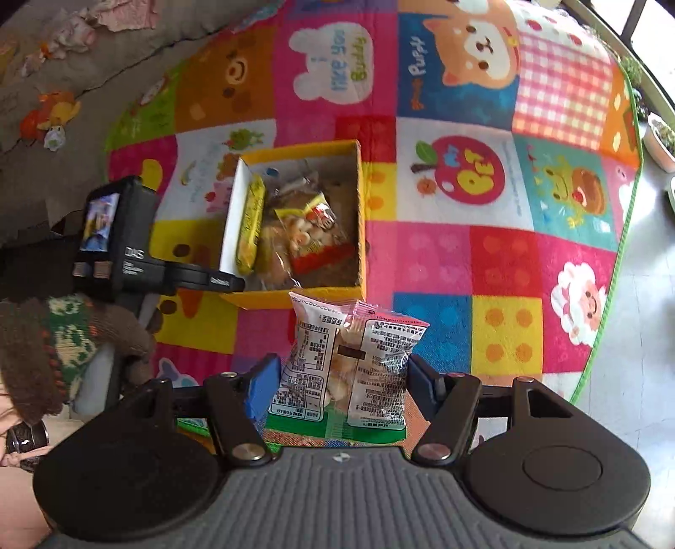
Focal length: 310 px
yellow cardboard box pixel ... <274, 298>
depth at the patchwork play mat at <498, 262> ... 37.8 cm
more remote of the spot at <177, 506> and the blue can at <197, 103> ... Blue can not found
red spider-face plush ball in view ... False
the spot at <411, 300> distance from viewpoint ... 38.2 cm
